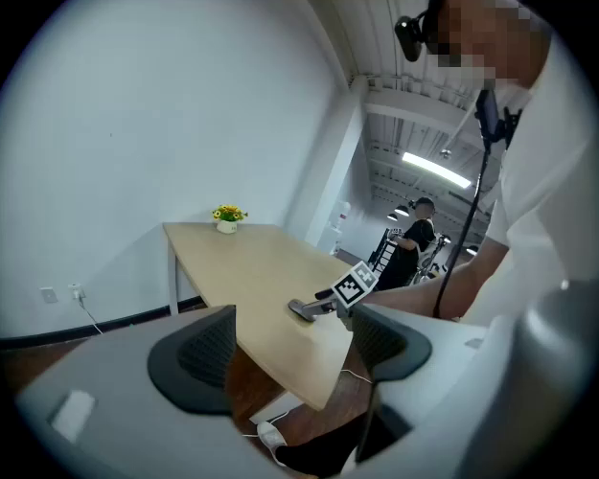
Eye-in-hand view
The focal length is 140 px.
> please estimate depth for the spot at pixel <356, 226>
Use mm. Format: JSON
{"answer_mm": 4398}
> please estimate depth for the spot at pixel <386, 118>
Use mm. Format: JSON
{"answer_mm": 1809}
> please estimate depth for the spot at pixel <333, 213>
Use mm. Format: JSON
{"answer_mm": 2217}
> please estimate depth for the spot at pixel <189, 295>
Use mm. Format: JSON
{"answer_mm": 867}
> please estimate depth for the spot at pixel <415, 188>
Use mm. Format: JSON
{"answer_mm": 3580}
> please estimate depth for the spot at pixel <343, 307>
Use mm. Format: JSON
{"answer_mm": 309}
